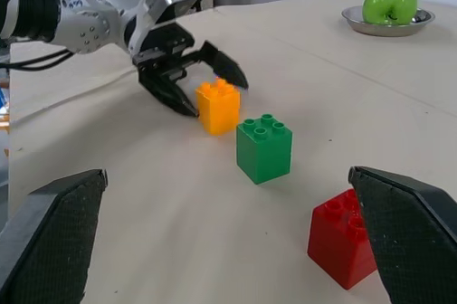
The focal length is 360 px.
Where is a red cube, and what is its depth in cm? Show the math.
Position in the image: (339, 246)
Edges: (325, 203), (350, 288)
Size in pixels = sqrt((350 - 325)^2 + (288 - 203)^2) = 89 px
True size: about 4.9 cm
Distance = focal length * true size / size in pixels = 360 * 4.9 / 89 = 19.8 cm
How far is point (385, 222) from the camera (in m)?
0.086
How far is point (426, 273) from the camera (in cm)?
7.0
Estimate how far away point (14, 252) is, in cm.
6.0
